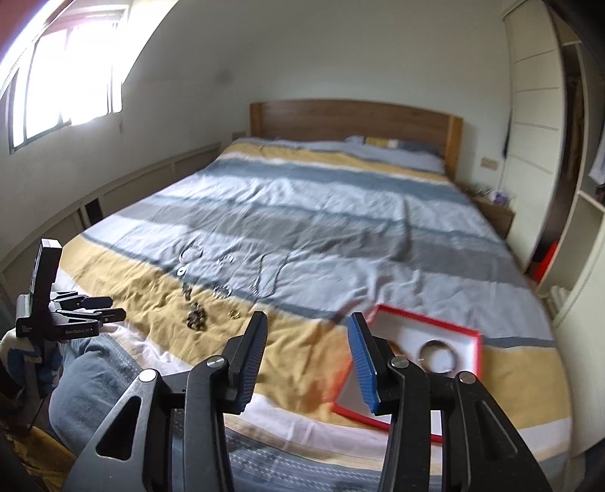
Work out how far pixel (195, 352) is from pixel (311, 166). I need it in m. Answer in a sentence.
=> The segment joining pixel (195, 352) and pixel (311, 166) has a length of 1.26 m.
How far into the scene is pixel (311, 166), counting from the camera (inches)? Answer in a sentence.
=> Pixel (311, 166) lies at roughly 53 in from the camera.
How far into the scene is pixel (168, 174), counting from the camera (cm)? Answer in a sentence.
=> From where the picture was taken, pixel (168, 174) is about 167 cm away.
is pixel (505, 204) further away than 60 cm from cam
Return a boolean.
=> true
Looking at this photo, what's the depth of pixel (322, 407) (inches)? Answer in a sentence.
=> Pixel (322, 407) appears at a camera distance of 11 in.
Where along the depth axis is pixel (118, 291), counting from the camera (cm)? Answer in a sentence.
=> Pixel (118, 291) appears at a camera distance of 43 cm.
